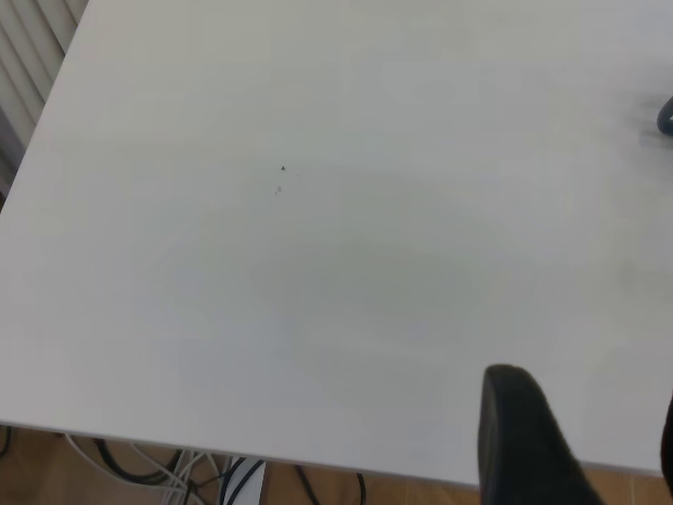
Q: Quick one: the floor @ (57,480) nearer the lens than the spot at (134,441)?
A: no
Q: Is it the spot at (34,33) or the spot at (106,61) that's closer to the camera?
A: the spot at (106,61)
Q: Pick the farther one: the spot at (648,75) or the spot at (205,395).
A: the spot at (648,75)
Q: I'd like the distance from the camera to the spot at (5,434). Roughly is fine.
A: around 1492 mm
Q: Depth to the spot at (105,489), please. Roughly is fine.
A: around 1429 mm
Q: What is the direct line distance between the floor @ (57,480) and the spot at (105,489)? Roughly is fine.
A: around 107 mm
